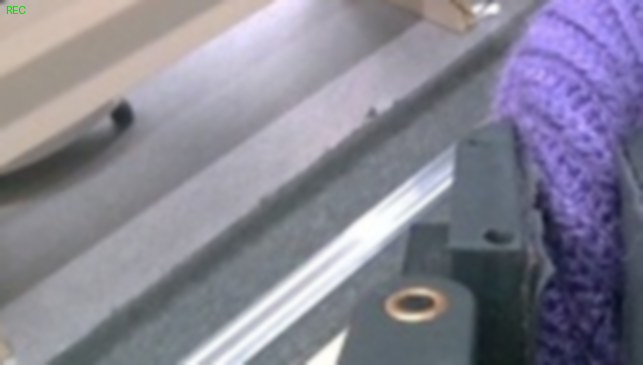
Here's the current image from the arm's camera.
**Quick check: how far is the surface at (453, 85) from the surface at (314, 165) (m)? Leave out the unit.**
0.35

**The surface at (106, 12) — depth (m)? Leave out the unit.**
1.32

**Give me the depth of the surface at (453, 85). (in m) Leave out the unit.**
1.64

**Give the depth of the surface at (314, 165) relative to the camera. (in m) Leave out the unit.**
1.59

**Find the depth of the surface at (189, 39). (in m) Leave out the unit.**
1.42

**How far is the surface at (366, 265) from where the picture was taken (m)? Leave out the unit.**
1.38

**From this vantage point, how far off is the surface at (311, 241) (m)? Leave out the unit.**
1.46

